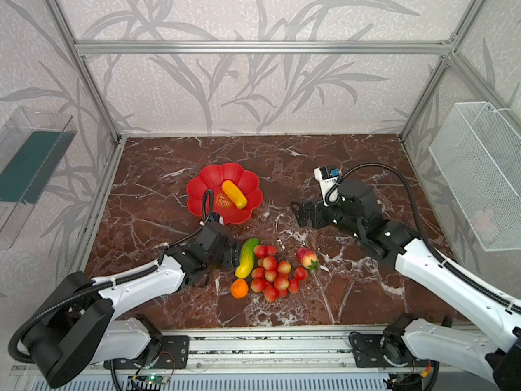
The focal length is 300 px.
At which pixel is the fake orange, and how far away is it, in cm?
(239, 288), 81.6 cm
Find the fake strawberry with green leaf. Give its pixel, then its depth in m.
(308, 258), 0.870 m
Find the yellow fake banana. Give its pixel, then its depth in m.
(228, 187), 1.034 m
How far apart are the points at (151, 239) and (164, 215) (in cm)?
9.1
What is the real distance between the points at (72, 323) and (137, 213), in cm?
57.1
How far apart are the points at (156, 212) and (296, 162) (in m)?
0.539
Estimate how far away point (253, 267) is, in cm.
87.4
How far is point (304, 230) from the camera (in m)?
0.974
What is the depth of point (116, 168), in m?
1.153
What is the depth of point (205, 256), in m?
0.672
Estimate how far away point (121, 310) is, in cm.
49.1
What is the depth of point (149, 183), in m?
1.093
